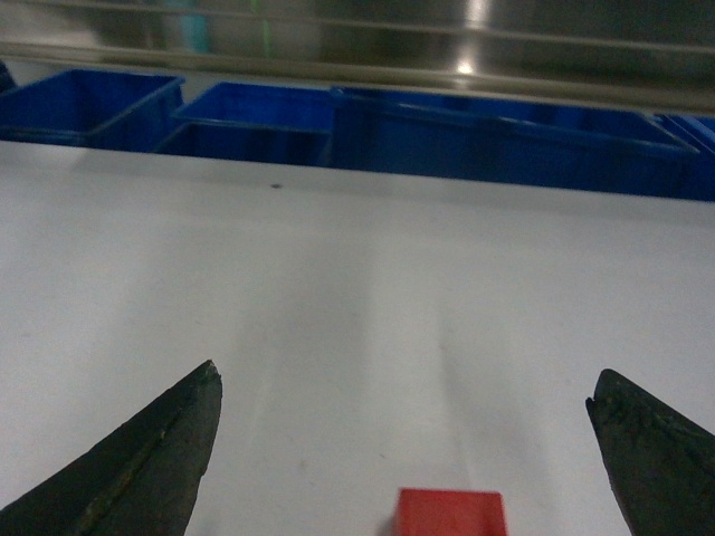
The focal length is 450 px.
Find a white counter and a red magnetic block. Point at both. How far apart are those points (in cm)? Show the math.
White counter: pixel (358, 289), depth ≈ 26.3 cm
Red magnetic block: pixel (449, 511), depth ≈ 13.8 cm
Difference in the image plane ≈ 7.3 cm
Depth difference = 26.3 - 13.8 = 12.5 cm
Straight-line distance = √(difference in the image plane² + depth difference²) = √(7.3² + 12.5²) = 14.5 cm
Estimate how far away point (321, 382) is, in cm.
21.9
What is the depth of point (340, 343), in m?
0.24
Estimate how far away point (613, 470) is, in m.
0.09
